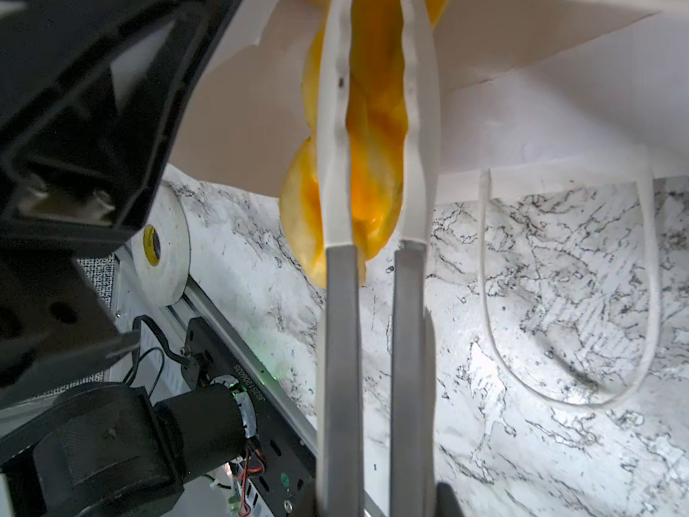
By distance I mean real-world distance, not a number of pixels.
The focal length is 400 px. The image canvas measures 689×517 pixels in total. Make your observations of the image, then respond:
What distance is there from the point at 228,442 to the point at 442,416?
19.0 centimetres

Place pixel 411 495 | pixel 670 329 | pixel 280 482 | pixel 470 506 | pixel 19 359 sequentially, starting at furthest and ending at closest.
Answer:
1. pixel 280 482
2. pixel 470 506
3. pixel 670 329
4. pixel 19 359
5. pixel 411 495

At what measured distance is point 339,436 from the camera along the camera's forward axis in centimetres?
7.6

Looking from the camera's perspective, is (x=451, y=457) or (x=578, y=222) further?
(x=451, y=457)

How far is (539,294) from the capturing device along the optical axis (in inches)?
7.06

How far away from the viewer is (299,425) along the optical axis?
31.4cm

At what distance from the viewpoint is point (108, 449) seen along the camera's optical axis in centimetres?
26.0

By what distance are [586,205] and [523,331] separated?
6.1 cm

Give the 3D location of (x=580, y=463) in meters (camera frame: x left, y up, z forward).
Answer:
(-0.109, -0.088, 0.169)

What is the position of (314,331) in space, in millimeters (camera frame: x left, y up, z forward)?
(21, -50, 295)

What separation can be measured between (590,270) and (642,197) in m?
0.03

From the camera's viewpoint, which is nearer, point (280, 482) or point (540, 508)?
point (540, 508)

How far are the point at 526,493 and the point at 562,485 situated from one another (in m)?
0.02

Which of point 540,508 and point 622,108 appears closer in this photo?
point 622,108

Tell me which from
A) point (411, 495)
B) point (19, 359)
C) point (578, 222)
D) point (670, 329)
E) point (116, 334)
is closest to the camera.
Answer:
point (411, 495)

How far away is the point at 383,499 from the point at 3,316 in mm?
237

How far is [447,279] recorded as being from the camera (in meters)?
0.21

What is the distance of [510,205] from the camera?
0.615 feet

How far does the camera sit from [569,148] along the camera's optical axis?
6.59 inches

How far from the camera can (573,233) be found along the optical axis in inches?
6.61

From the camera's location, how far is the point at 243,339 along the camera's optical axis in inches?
14.27

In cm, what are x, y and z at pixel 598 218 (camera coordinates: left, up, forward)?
(-10.8, 1.6, 16.1)

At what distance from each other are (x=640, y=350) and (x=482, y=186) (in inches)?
3.85
